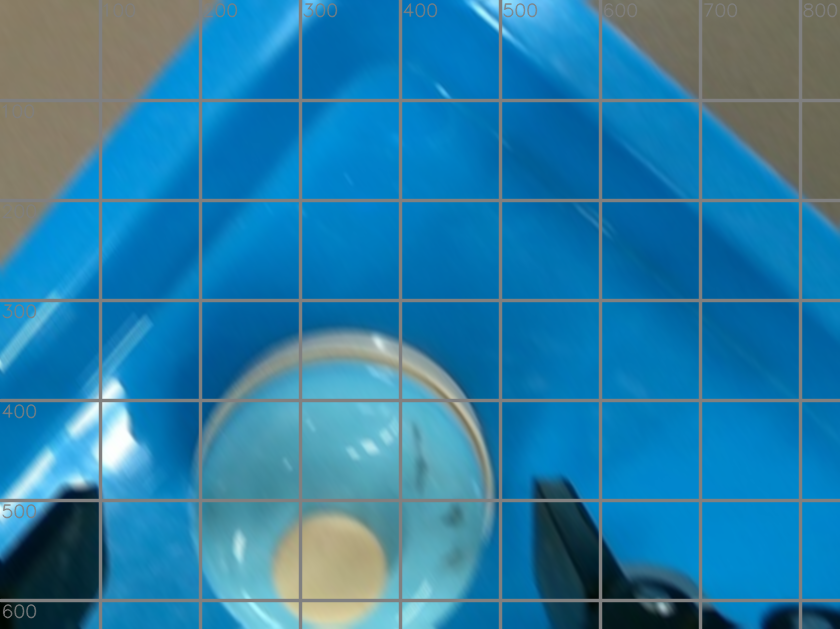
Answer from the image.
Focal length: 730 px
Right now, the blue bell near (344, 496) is 3.4 centimetres from the gripper tips.
